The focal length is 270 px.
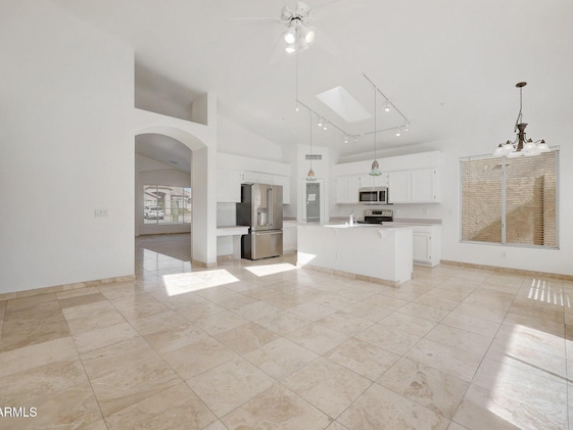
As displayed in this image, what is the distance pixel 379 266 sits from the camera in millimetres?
4540

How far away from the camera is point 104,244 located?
14.8 feet

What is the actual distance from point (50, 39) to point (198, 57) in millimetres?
2068

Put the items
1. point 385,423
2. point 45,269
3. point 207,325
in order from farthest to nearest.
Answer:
point 45,269 → point 207,325 → point 385,423

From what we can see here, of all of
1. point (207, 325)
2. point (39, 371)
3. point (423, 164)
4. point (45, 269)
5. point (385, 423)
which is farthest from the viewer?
point (423, 164)

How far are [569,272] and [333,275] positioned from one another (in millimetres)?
4241

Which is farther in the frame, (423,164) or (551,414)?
(423,164)

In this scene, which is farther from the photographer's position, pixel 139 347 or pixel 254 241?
pixel 254 241

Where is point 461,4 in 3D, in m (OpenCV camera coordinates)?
(1.95, -2.35, 2.98)

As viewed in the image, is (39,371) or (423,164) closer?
(39,371)

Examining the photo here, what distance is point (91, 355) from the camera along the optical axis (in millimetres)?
2380

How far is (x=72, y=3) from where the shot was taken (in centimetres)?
395

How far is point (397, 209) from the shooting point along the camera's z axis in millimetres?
7068

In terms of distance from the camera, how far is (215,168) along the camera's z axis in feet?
19.5

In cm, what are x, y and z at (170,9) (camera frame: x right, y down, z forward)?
(-162, -286, 379)

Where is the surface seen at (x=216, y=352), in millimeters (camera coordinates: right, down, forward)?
(-620, 1218, 2404)

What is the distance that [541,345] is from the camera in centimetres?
253

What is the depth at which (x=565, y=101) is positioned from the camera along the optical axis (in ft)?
14.3

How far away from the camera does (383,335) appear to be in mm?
2708

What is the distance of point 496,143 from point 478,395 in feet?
17.9

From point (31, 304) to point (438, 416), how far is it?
15.4 feet

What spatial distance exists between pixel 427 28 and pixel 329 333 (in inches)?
151

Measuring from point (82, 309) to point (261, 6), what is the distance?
14.7ft
